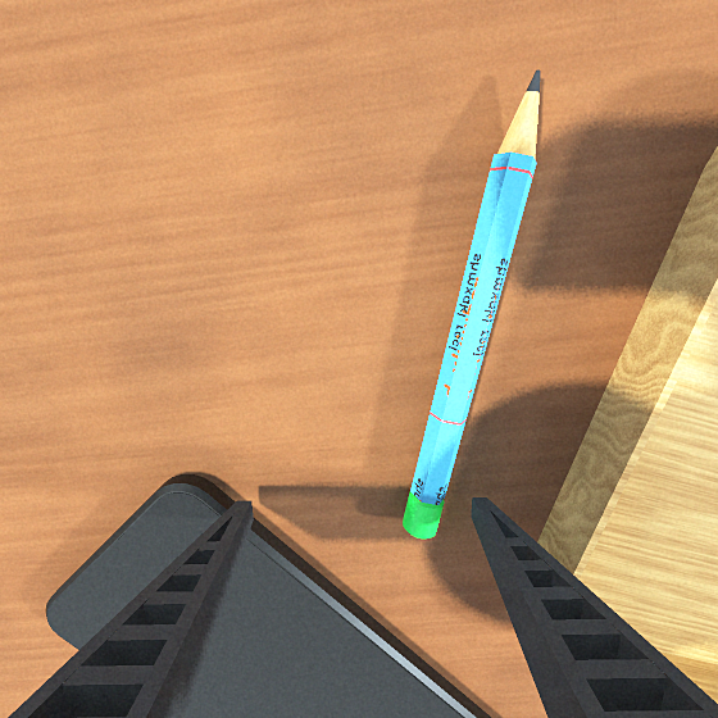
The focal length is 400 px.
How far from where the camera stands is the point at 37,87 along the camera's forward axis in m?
0.095

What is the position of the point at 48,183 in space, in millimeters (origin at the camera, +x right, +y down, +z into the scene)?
(-79, -44, 101)

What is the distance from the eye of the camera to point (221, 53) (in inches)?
3.63

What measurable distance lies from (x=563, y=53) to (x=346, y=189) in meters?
0.057

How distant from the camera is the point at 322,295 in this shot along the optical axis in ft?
0.348

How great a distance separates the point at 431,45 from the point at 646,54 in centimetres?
4.9

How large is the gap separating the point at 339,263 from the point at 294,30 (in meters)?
0.053

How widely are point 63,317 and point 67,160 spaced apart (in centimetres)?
4.0

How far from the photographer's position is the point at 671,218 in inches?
3.88

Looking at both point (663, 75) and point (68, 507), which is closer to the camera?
point (663, 75)

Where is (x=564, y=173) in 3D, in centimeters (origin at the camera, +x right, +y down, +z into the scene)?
(5.0, -4.5, 9.7)

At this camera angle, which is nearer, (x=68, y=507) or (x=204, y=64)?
(x=204, y=64)

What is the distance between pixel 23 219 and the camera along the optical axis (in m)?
0.103

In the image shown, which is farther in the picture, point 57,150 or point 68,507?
point 68,507

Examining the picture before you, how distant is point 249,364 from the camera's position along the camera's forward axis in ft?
0.366

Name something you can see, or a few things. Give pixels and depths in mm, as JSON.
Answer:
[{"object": "pencil", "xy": [475, 314], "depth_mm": 97}, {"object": "phone", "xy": [263, 625], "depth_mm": 125}]

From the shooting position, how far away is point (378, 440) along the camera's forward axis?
0.116 meters

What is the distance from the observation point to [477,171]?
9.7cm
